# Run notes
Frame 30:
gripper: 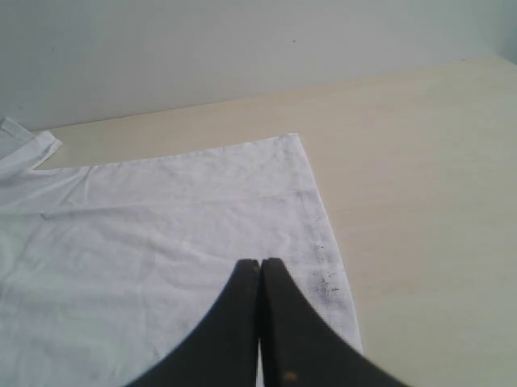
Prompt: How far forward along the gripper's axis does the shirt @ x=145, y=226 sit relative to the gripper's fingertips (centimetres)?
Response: Roughly 28.2 centimeters.

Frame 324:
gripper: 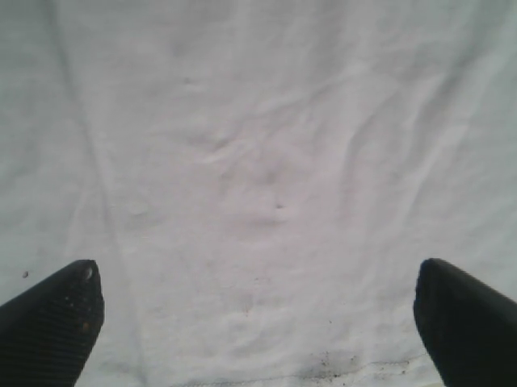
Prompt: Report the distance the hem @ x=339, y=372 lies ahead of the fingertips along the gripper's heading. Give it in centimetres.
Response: Roughly 8.0 centimeters.

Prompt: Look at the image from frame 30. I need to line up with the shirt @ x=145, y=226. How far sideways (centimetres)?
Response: 11.7 centimeters left.

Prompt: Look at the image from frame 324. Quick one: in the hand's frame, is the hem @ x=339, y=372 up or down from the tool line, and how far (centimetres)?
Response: 11.4 centimeters down.

